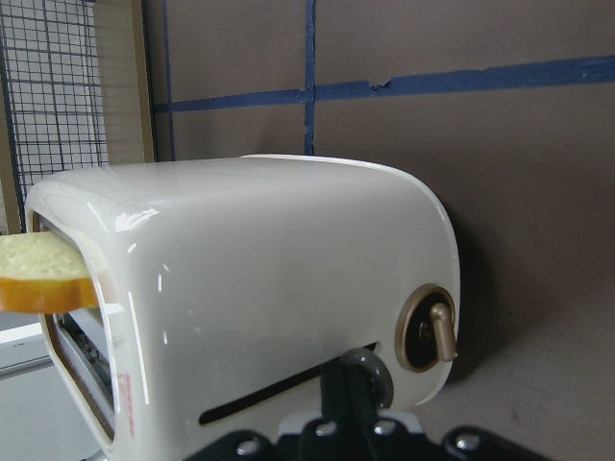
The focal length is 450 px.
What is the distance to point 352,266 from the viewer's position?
0.573ft

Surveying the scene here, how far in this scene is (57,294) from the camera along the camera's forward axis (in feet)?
0.557

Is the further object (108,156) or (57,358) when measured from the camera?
(108,156)

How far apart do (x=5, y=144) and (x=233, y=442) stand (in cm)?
45.6

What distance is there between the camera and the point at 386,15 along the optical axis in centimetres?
24.3

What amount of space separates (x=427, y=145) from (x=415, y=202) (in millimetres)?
44

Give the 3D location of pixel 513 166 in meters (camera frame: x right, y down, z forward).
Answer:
(0.092, -0.029, 0.201)

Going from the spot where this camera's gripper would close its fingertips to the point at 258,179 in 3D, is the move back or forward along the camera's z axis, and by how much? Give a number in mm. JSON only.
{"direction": "forward", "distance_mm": 38}

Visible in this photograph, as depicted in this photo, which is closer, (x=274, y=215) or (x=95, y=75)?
(x=274, y=215)

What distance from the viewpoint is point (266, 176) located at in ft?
0.682

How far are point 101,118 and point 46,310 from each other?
53.8cm

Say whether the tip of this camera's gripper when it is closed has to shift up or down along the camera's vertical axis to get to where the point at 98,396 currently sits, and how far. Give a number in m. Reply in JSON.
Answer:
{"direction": "down", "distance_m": 0.023}

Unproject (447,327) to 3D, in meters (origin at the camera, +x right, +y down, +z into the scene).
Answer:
(0.058, 0.041, 0.188)

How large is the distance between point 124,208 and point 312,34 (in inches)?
7.62

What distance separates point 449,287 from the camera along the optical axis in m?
0.205

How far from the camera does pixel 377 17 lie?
0.814 feet

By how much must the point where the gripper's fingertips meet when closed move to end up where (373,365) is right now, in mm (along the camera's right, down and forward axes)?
(11, -9, 1)

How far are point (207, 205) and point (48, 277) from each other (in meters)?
0.068

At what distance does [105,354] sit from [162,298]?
0.075 meters

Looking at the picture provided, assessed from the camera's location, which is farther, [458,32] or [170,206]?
[458,32]

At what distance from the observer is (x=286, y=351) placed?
0.506ft

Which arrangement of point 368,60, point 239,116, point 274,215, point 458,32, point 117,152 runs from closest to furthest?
point 274,215, point 458,32, point 368,60, point 239,116, point 117,152

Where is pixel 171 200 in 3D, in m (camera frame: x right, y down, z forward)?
(-0.050, -0.011, 0.161)

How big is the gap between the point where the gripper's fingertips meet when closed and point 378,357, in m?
0.018

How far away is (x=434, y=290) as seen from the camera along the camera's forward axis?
19.5cm

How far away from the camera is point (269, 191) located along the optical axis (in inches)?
7.07

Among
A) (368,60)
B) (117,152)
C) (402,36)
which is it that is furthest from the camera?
(117,152)
